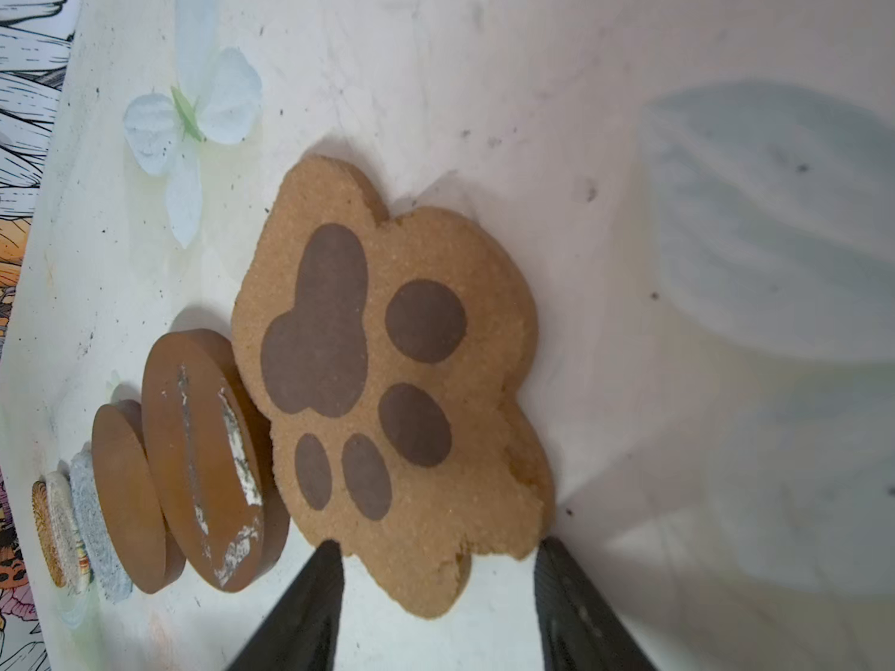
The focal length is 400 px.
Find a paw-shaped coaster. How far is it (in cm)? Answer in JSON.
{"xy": [384, 322], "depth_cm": 10.9}
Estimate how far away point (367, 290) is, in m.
0.111
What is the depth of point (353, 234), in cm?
11.2
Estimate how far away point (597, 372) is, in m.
0.084
